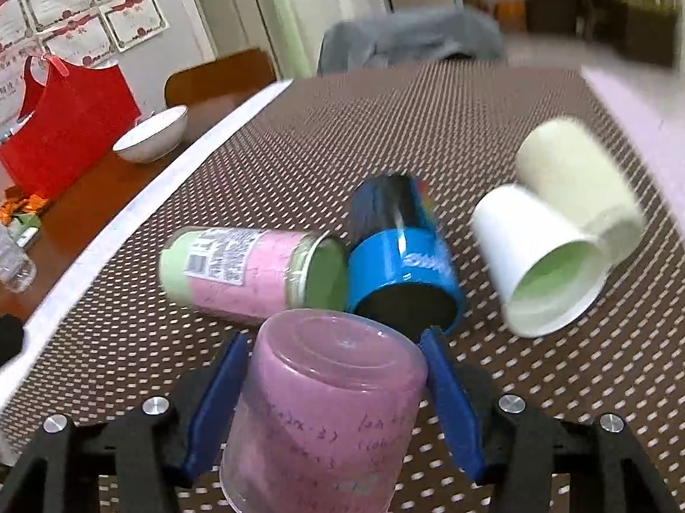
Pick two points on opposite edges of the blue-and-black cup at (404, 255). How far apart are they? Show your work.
True span ≈ 6.1 cm
Opposite edges: (348, 273), (445, 243)
Span in pixels = sqrt((445 - 348)^2 + (273 - 243)^2) = 102 px
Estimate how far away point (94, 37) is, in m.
0.888
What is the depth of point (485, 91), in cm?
49.2
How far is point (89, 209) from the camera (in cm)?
55.4
